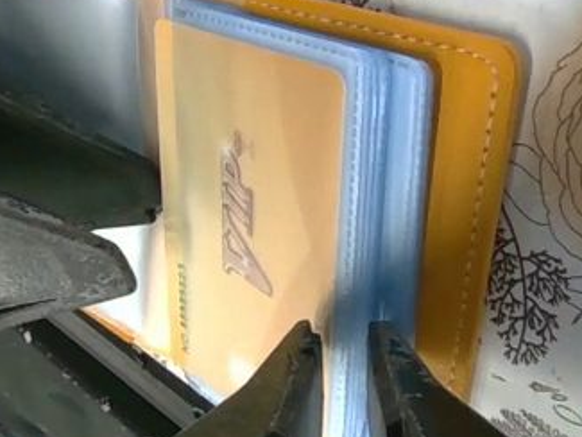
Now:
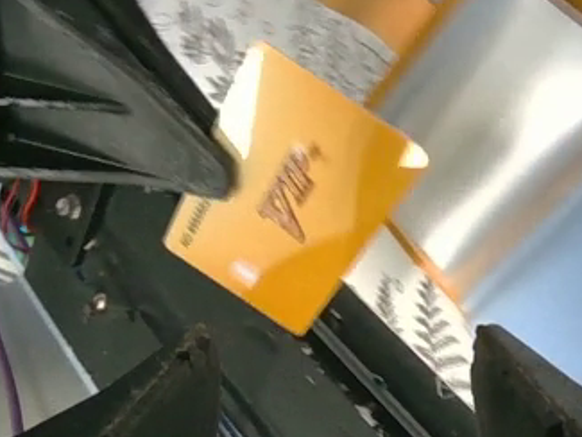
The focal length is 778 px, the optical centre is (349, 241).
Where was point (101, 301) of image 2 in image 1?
out of view
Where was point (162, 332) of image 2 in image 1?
out of view
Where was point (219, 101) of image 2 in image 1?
out of view
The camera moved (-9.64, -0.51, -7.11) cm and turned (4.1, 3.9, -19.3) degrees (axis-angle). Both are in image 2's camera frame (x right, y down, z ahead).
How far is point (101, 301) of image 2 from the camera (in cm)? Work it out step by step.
In image 1: out of view, so can't triangulate
Depth by eye ≈ 40.5 cm
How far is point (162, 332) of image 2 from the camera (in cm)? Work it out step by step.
In image 1: out of view, so can't triangulate
Depth by eye ≈ 37.8 cm
